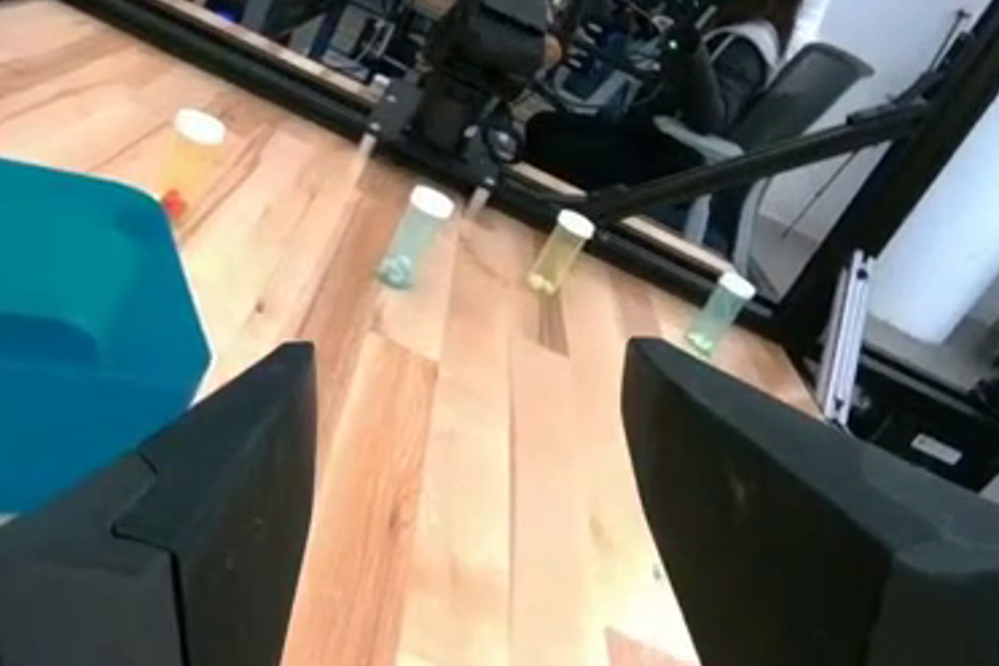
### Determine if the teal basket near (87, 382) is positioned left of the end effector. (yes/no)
Yes

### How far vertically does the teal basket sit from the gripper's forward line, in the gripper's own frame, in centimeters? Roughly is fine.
8 down

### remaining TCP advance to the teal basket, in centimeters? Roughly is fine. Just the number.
13

